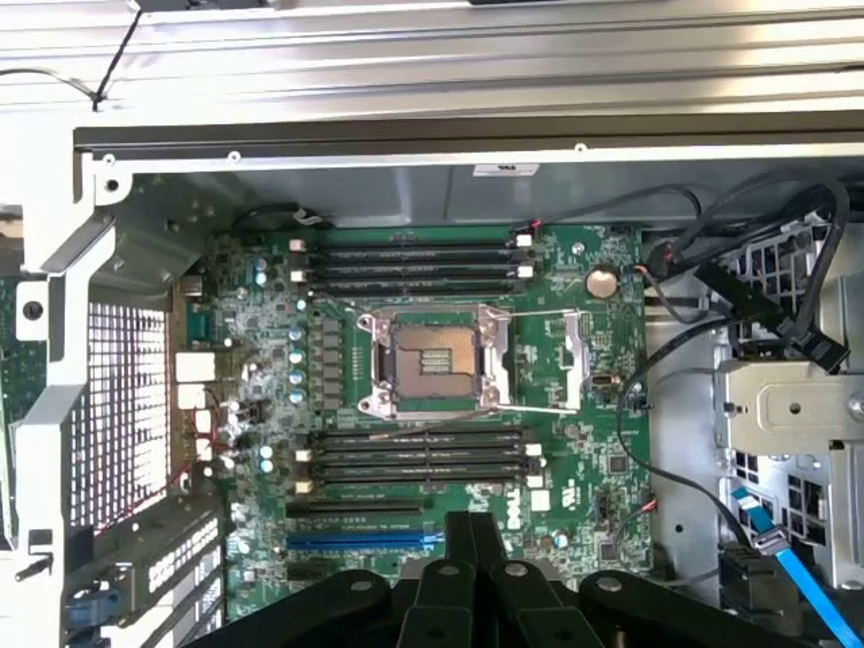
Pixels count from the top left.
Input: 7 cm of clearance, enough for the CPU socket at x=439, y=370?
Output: no
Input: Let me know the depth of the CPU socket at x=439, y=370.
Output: 35.7 cm
